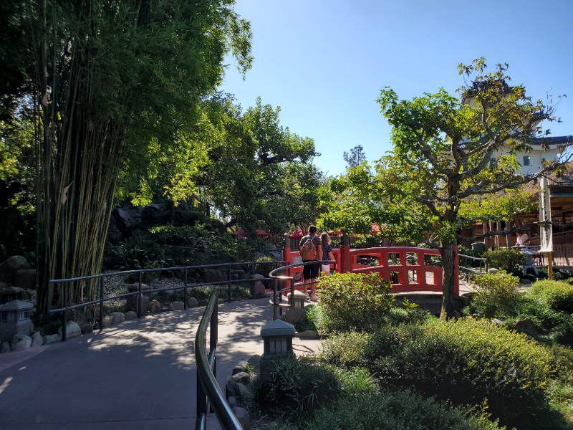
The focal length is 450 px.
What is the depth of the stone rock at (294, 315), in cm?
756.6
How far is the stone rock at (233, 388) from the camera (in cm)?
418.8
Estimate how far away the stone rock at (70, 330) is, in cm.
668.8
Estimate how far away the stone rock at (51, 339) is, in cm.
631.2
